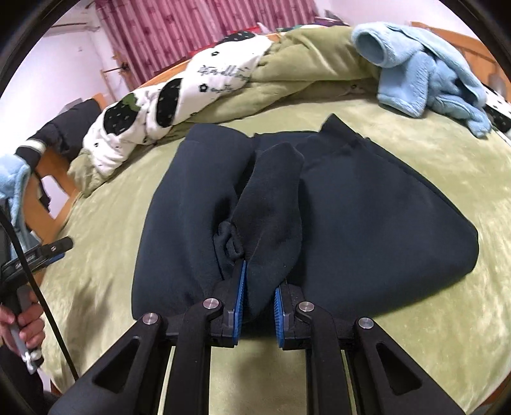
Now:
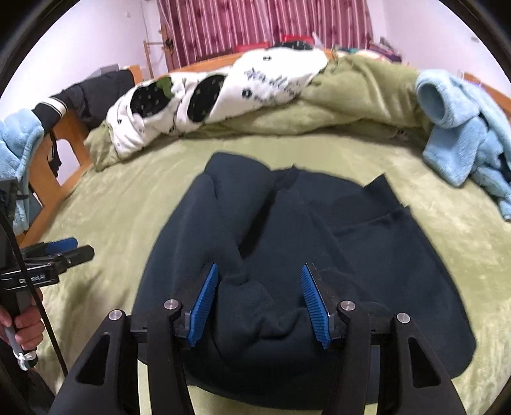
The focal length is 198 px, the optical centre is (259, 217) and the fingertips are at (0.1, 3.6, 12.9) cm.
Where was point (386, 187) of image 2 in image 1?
[339, 123]
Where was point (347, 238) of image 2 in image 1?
[312, 171]
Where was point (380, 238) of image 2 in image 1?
[344, 165]
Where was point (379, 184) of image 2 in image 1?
[332, 123]
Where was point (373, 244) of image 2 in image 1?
[338, 171]
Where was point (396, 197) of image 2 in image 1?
[350, 128]
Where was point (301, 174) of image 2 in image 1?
[264, 136]
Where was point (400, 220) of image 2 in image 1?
[358, 146]
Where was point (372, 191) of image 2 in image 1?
[327, 131]
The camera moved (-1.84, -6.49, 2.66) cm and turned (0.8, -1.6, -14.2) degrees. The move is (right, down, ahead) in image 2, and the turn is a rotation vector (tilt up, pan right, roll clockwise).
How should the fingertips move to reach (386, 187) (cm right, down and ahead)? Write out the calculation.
In image 1: (339, 123)
Lens distortion: too large to triangulate
Depth by eye ≈ 23.8 cm
Right of the camera ≈ 18.2 cm
Down from the camera ≈ -4.4 cm
Offset = (right, down, depth) - fingertips = (18.2, -4.4, 23.8) - (0.1, 3.6, 12.9) = (18.1, -8.0, 10.9) cm
Would the fingertips close on that exact spot? no
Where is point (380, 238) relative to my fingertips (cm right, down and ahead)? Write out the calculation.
In image 1: (344, 165)
Lens distortion: too large to triangulate
Depth by eye ≈ 22.6 cm
Right of the camera ≈ 16.1 cm
Down from the camera ≈ 2.8 cm
Offset = (right, down, depth) - fingertips = (16.1, 2.8, 22.6) - (0.1, 3.6, 12.9) = (16.0, -0.8, 9.7) cm
Would the fingertips close on that exact spot? no
